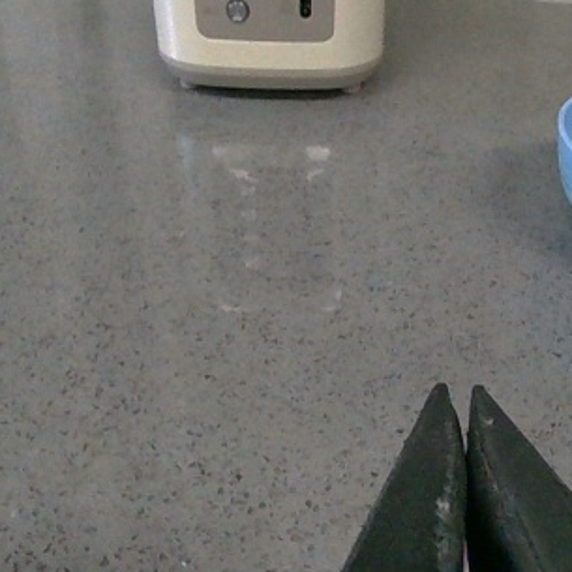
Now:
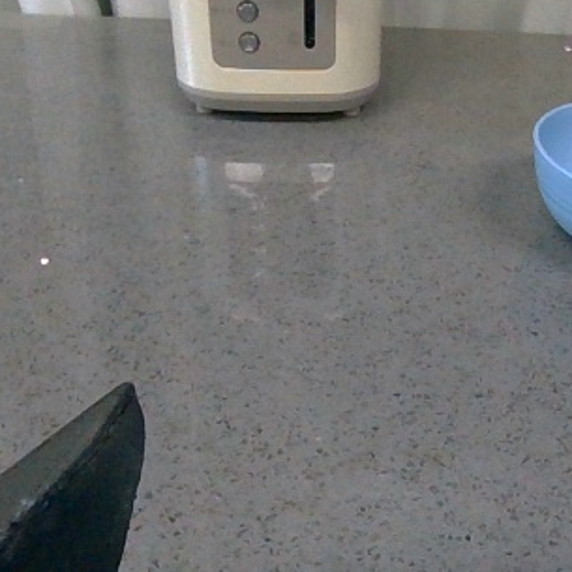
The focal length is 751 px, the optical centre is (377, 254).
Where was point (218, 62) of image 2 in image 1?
[203, 33]
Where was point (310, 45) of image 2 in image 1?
[306, 15]
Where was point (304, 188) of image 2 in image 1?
[297, 177]
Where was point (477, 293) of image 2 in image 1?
[491, 305]
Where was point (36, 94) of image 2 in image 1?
[5, 64]
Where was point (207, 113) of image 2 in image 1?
[191, 89]
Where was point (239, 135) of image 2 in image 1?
[226, 114]
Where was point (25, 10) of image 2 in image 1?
out of view
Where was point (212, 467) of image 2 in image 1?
[181, 525]
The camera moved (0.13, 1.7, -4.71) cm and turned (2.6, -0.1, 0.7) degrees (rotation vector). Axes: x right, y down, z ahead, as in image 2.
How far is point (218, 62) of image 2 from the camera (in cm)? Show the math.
Match in image 1: (203, 33)
Lens distortion: small
Without the rotation = (203, 33) rotated by (-2.6, 0.1, -0.7) degrees = (204, 72)
Parallax in x = 204 - 218 = -14 px
Pixels from centre = 204 - 377 = -173 px
Depth = (focal length * move right - pixels from centre * move ahead) / parallax = (751 * 0.13 - (-173) * (-4.71)) / (-14) = (97.63 - 814.83) / (-14) = -717.2 / (-14) = 51.2 cm
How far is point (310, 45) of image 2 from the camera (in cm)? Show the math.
Match in image 1: (306, 15)
Lens distortion: small
Without the rotation = (306, 15) rotated by (-2.6, 0.1, -0.7) degrees = (306, 53)
Parallax in y = 53 - 45 = 8 px, too small to triangulate
Estimated depth: about 51.0 cm
